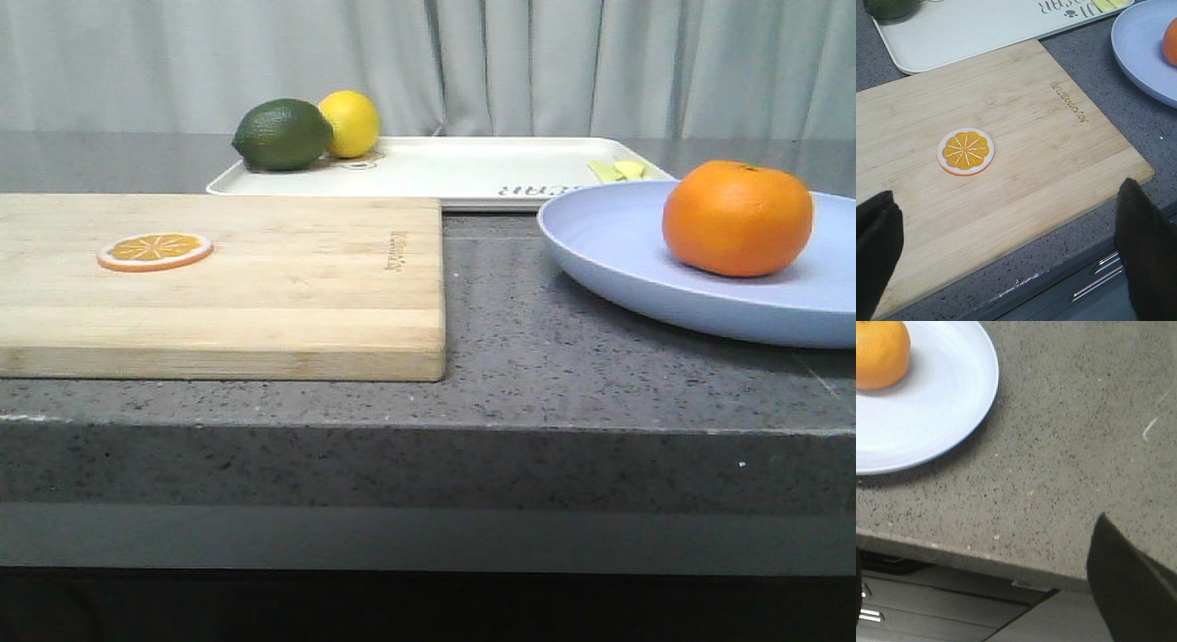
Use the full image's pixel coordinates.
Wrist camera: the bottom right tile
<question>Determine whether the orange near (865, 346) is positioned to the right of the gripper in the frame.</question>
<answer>no</answer>
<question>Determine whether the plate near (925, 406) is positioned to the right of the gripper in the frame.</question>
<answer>no</answer>
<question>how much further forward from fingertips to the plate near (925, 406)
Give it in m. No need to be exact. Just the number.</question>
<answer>0.22</answer>
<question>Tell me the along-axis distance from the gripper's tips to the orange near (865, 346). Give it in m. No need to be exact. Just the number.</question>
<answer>0.19</answer>
